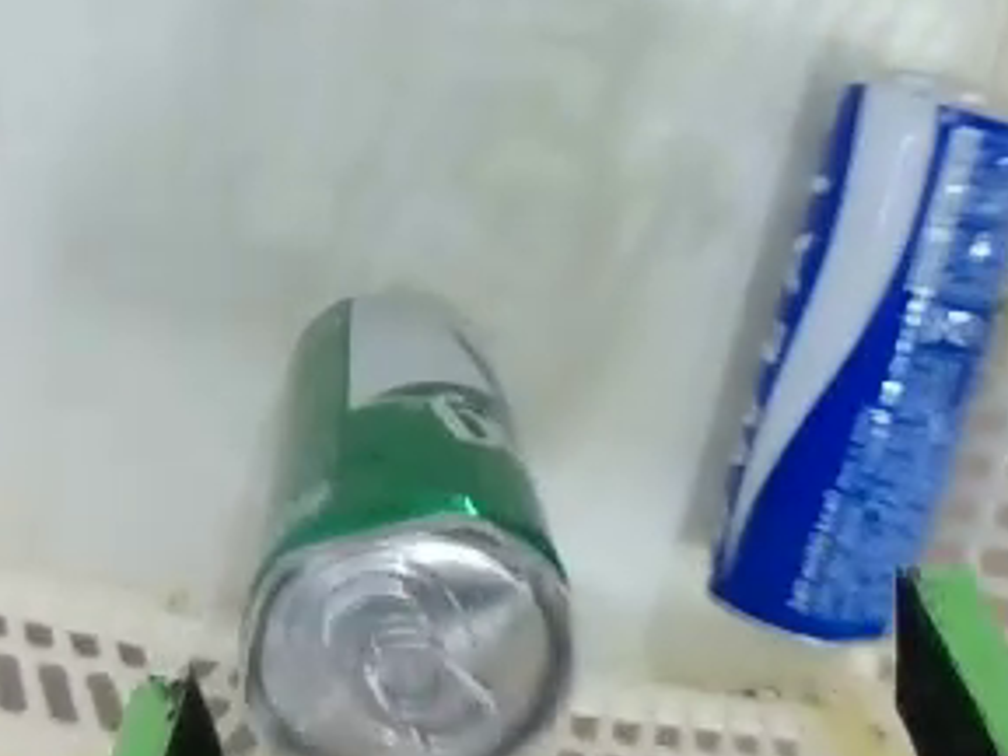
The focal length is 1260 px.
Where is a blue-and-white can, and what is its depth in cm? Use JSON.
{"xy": [890, 351], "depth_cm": 27.8}
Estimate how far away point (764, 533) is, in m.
0.292
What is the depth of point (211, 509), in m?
0.313
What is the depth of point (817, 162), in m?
0.315
